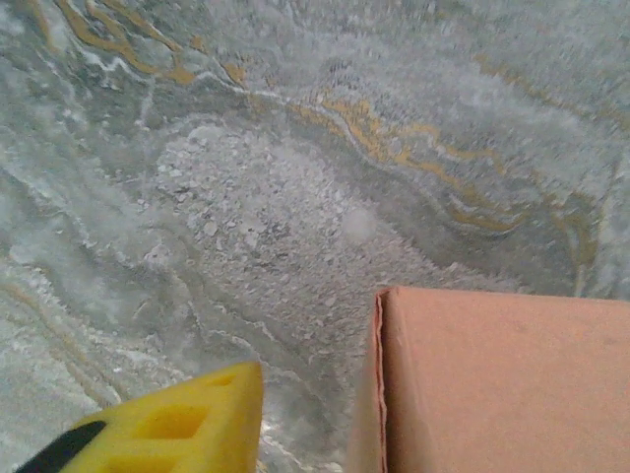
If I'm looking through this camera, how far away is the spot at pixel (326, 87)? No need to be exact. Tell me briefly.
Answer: Approximately 120 mm.
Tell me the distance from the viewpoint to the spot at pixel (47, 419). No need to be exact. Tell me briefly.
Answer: Approximately 114 mm.
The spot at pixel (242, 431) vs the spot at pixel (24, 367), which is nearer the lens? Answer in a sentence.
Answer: The spot at pixel (242, 431) sits closer.
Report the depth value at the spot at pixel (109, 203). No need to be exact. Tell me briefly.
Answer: 110 mm.
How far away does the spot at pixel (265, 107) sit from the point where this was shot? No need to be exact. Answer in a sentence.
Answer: The spot at pixel (265, 107) sits about 117 mm away.
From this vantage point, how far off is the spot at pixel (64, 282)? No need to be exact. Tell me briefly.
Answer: Estimated at 110 mm.
